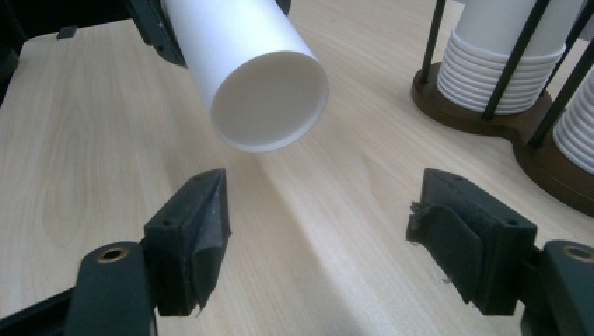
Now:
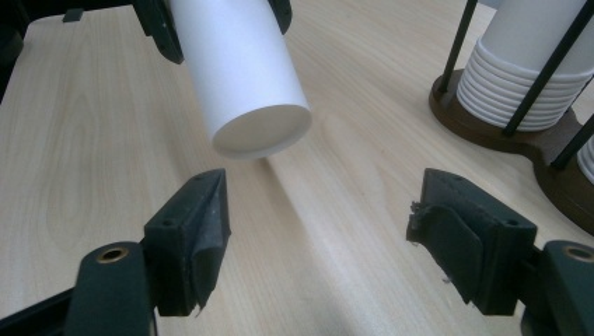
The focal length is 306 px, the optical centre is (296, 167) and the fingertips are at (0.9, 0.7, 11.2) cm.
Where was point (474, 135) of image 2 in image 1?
[454, 121]
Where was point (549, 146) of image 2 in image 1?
[527, 127]
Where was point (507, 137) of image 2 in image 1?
[486, 121]
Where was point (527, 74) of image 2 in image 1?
[498, 59]
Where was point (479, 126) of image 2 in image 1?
[459, 112]
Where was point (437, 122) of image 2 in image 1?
[420, 111]
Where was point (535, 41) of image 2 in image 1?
[503, 26]
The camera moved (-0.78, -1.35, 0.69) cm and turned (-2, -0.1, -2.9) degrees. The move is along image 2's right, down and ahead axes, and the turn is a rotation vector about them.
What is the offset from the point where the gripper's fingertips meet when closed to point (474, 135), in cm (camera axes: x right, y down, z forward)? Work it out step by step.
Match in image 1: (454, 121)
Lens distortion: small
With the camera's turn undone = (454, 121) rotated by (2, 0.1, 2.9) degrees = (458, 118)
Disparity in y = 118 - 135 = -17 px
Pixels from centre = 118 - 167 = -49 px
Depth = (focal length * move down - pixels from centre * move ahead) / disparity = (306 * (-1.35) - (-49) * 0.69) / (-17) = (-413.1 - (-33.81)) / (-17) = -379.29 / (-17) = 22.3 cm
Right of the camera = (x - centre x) * depth / focal length = (474 - 296) * 22.3 / 306 = 13.0 cm
Down from the camera = (y - centre y) * depth / focal length = (135 - 167) * 22.3 / 306 = -2.3 cm
Offset = (right, down, depth) - fingertips = (13.0, -2.3, 22.3) - (0.9, 0.7, 11.2) = (12.1, -3.0, 11.1) cm
Between the fingers? no
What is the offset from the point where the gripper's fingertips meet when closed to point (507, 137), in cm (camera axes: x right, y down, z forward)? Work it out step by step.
Match in image 1: (486, 121)
Lens distortion: small
With the camera's turn undone = (486, 121) rotated by (2, 0.1, 2.9) degrees = (490, 120)
Disparity in x = 490 - 507 = -17 px
Pixels from centre = 490 - 296 = 194 px
Depth = (focal length * move right - pixels from centre * move ahead) / disparity = (306 * (-0.78) - 194 * 0.69) / (-17) = (-238.68 - 133.86) / (-17) = -372.54 / (-17) = 21.9 cm
Right of the camera: about 15.3 cm
Down from the camera: about -2.2 cm
Offset = (right, down, depth) - fingertips = (15.3, -2.2, 21.9) - (0.9, 0.7, 11.2) = (14.4, -2.9, 10.7) cm
Between the fingers? no
